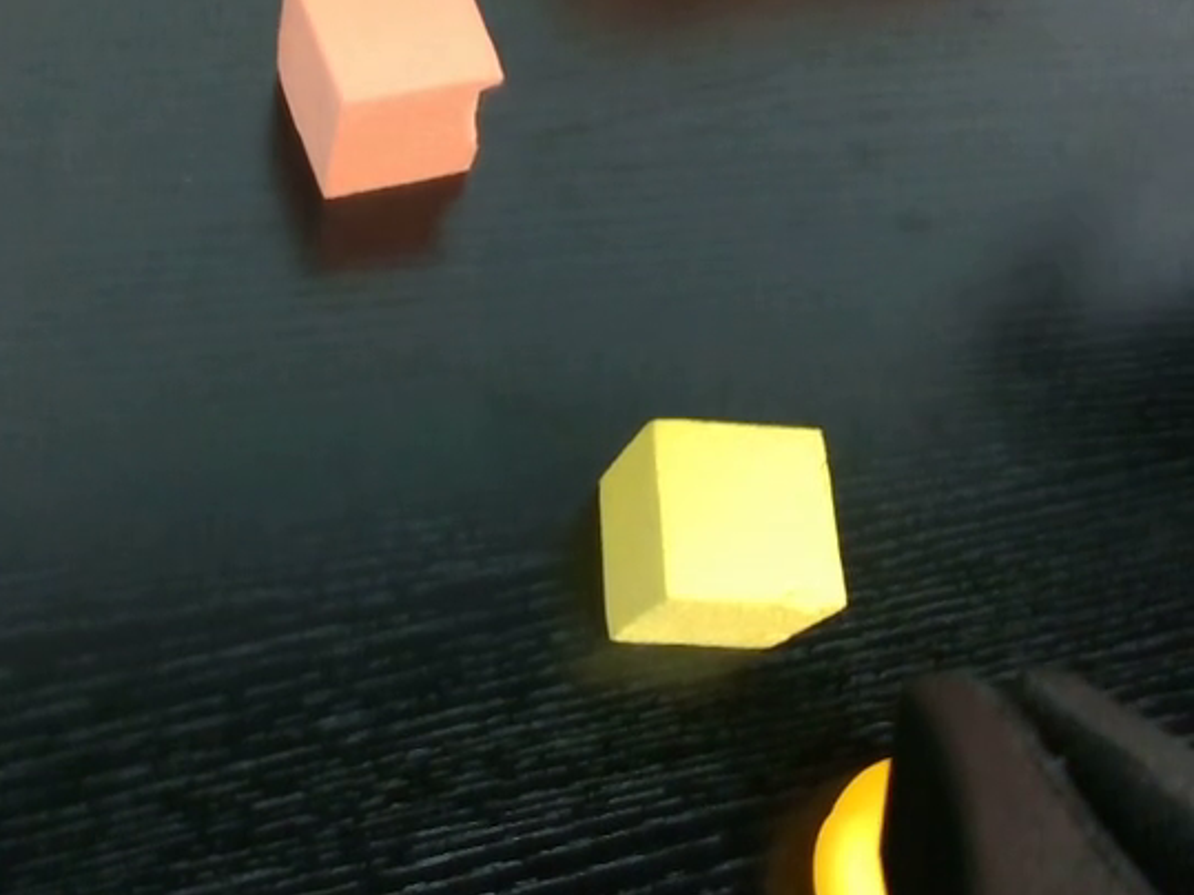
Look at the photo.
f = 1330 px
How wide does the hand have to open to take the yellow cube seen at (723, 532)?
Roughly 0.050 meters.
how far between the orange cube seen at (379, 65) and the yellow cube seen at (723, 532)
Roughly 0.122 meters.
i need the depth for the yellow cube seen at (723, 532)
Roughly 0.257 meters.
